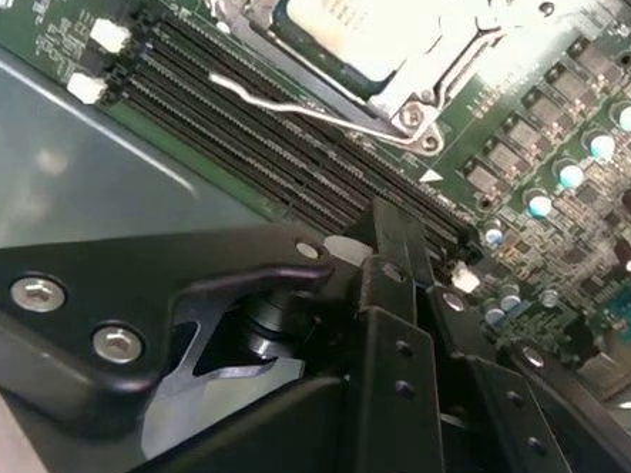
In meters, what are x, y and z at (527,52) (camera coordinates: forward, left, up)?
(0.185, -0.070, 0.061)

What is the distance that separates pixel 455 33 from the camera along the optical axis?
0.180 metres

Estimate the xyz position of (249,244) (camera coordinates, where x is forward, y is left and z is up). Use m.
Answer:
(0.106, 0.012, -0.002)

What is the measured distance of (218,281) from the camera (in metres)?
0.093

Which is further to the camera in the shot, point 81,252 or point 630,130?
point 630,130

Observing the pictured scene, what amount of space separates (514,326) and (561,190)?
2.62 inches

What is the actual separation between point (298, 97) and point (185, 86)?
0.040 m

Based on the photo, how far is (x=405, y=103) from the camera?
193mm

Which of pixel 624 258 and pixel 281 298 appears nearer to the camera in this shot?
pixel 281 298

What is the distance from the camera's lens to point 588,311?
0.232m

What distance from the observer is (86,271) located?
8.1cm

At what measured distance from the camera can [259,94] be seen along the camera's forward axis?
20.2cm

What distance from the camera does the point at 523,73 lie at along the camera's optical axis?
18.8 cm

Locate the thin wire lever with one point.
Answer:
[299,108]

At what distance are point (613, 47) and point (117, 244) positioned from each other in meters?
0.170

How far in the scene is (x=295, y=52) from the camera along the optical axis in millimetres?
192

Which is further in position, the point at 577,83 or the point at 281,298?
the point at 577,83

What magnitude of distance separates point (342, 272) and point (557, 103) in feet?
0.375
